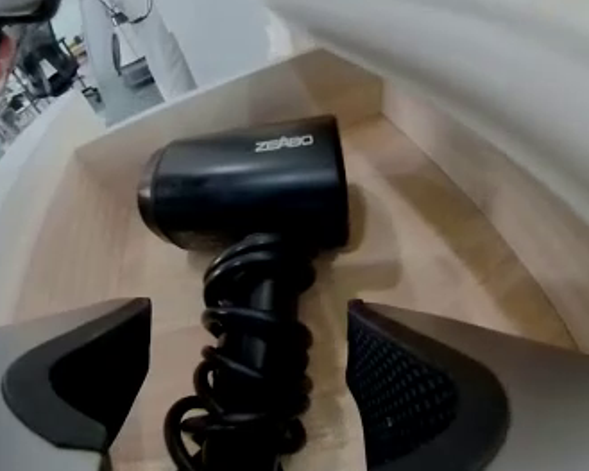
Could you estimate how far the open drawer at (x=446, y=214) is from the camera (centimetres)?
The open drawer at (x=446, y=214) sits about 16.6 cm away.

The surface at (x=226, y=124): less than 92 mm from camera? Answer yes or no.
no

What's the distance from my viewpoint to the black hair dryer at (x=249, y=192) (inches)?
Somewhere near 5.0 in.

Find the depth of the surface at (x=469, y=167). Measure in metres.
Close to 0.155 m.

